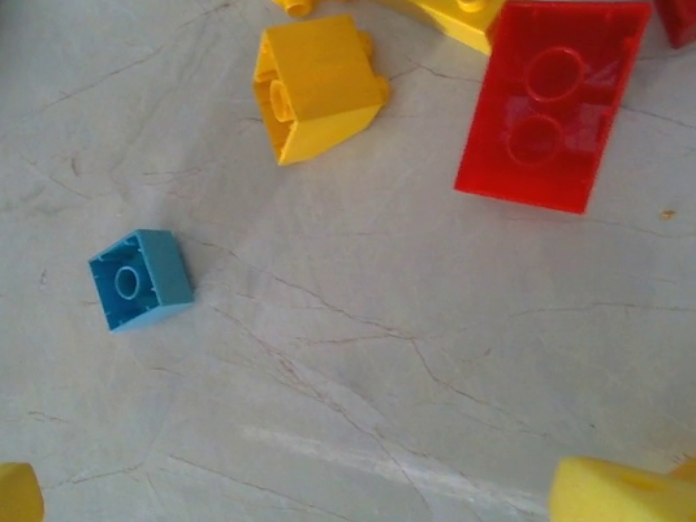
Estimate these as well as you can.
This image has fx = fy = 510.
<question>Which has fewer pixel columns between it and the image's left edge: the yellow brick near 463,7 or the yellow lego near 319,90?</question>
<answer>the yellow lego</answer>
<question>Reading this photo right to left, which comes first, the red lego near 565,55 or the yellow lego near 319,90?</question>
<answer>the red lego</answer>
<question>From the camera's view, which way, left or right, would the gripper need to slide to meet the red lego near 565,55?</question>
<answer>right</answer>
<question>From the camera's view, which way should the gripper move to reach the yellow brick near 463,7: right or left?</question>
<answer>right</answer>
